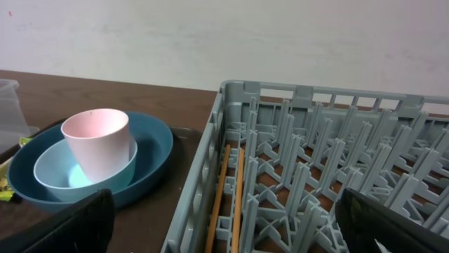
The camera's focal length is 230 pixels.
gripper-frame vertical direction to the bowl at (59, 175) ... Down
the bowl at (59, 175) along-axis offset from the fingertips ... 16.5 cm
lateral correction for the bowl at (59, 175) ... Left
